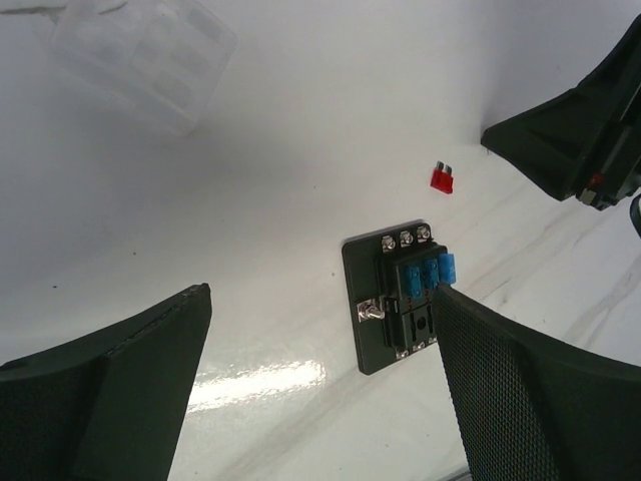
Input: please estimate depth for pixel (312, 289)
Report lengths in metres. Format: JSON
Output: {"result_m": 0.227}
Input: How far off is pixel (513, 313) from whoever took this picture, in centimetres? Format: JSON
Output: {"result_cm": 33.0}
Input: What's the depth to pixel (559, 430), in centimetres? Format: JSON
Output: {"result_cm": 7.2}
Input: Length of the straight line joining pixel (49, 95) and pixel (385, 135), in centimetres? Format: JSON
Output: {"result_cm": 17.5}
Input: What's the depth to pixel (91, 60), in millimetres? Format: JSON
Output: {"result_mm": 163}
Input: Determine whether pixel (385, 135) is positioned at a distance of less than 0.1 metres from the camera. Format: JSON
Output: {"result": false}
